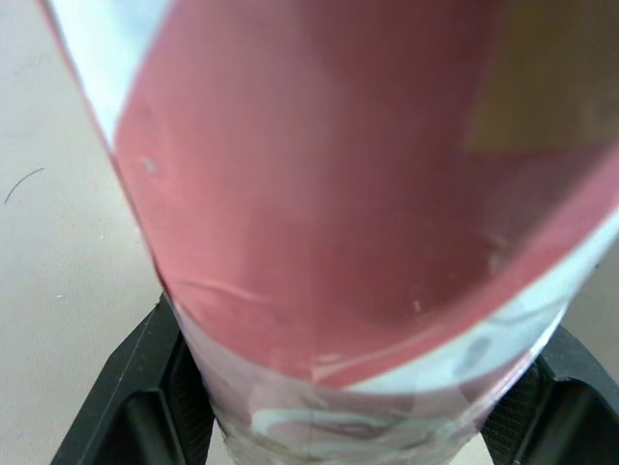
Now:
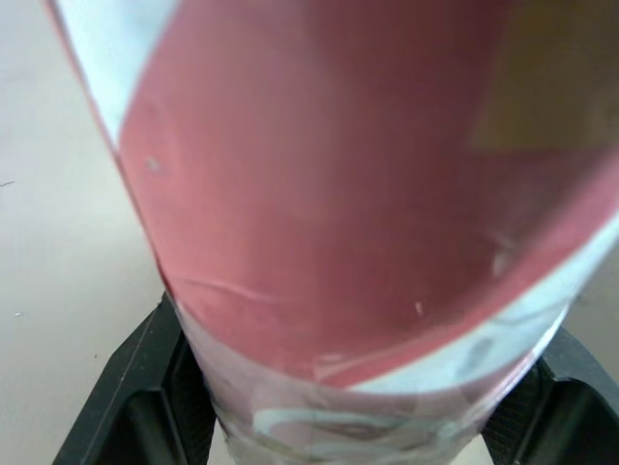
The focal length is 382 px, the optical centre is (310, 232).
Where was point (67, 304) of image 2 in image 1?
[75, 295]
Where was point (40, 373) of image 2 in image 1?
[53, 360]
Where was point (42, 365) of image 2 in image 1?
[54, 353]
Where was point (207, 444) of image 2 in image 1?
on the gripper
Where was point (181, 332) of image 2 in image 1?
on the gripper
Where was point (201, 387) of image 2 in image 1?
on the gripper
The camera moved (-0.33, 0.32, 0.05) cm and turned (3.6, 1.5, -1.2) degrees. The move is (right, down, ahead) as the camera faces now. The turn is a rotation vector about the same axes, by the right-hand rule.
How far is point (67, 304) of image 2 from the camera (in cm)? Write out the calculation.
Match in image 1: (75, 295)
Lens distortion: small
Without the rotation = (75, 295) rotated by (-3.6, -1.5, 1.2) degrees = (56, 316)
Shift in y = 316 - 304 = 12 px
Pixels from centre = 316 - 232 = 84 px
Depth = (focal length * move down - pixels from centre * move ahead) / shift = (382 * 0.32 - 84 * 0.05) / 12 = (122.24 - 4.2) / 12 = 118.04 / 12 = 9.8 cm
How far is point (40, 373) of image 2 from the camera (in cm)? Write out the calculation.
Match in image 1: (53, 360)
Lens distortion: small
Without the rotation = (53, 360) rotated by (-3.6, -1.5, 1.2) degrees = (29, 384)
Shift in x = 29 - 40 = -11 px
Pixels from centre = 29 - 310 = -281 px
Depth = (focal length * move right - pixels from centre * move ahead) / shift = (382 * (-0.33) - (-281) * 0.05) / (-11) = (-126.06 - (-14.05)) / (-11) = -112.01 / (-11) = 10.2 cm
